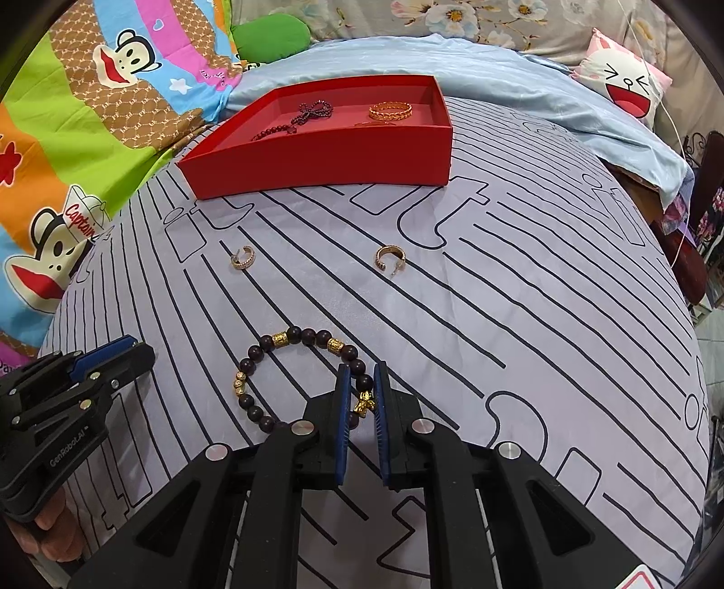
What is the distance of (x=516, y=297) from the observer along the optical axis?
140mm

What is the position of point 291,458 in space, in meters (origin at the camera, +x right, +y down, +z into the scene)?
(-0.019, 0.040, 0.064)

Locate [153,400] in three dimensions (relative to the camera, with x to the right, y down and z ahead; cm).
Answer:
(-12.8, 5.8, 12.8)

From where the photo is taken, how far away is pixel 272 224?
0.641 ft

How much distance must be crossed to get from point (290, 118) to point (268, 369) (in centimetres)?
36.9

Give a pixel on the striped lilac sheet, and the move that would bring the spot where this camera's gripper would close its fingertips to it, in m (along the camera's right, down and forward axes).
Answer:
[498,295], offset (0.073, -0.042, 0.013)

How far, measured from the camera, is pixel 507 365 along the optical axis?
0.396 feet

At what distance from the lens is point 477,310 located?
13.9cm

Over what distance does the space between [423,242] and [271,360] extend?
0.113 m

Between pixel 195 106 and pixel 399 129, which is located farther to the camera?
pixel 195 106

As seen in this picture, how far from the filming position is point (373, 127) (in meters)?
0.162

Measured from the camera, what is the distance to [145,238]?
220 mm

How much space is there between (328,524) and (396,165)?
0.220 m

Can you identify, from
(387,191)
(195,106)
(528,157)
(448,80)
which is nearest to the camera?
(387,191)

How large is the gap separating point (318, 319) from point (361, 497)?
9.2 cm

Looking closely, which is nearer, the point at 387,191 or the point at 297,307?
the point at 297,307

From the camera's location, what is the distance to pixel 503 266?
0.153 meters

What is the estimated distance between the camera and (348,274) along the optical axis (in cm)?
16.2

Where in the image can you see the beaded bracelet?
[290, 376]
